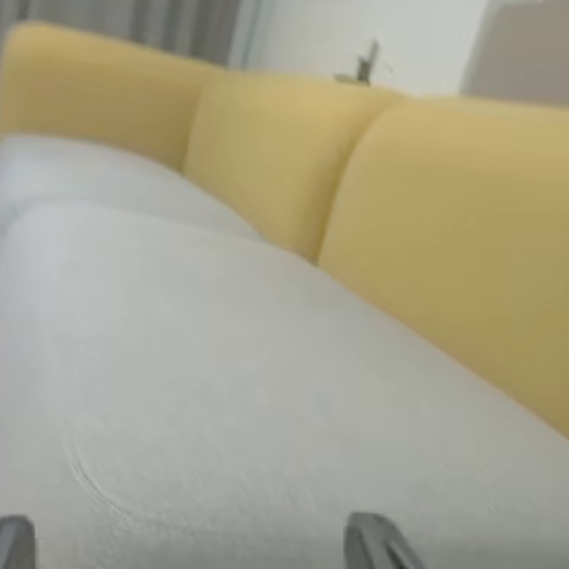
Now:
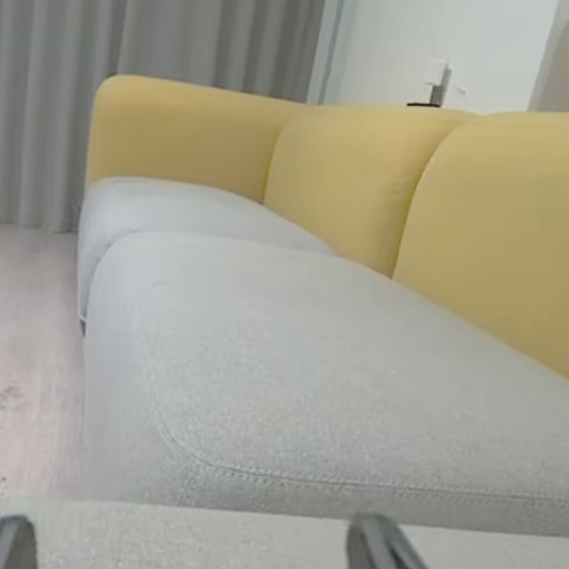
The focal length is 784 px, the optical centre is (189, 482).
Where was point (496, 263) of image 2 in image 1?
[428, 259]
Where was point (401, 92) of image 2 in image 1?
[327, 62]
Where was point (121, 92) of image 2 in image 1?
[31, 41]
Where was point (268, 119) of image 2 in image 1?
[188, 81]
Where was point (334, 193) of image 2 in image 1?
[257, 167]
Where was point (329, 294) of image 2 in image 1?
[257, 288]
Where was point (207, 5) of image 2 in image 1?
out of view
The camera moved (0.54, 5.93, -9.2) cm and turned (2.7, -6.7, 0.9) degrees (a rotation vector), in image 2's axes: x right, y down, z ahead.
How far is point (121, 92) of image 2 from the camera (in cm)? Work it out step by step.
Same point in image 1: (31, 41)
Lens distortion: small
Corrected for the turn = (31, 41) rotated by (-2.7, 6.7, -0.9) degrees = (121, 97)
Disparity in y = 97 - 92 = 5 px, too small to triangulate
Depth by eye: about 264.1 cm
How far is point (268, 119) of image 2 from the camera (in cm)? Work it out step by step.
Same point in image 1: (188, 81)
Lens distortion: small
Corrected for the turn = (188, 81) rotated by (-2.7, 6.7, -0.9) degrees = (273, 124)
Disparity in x = 273 - 268 = 5 px, too small to triangulate
Depth by eye: about 260.9 cm
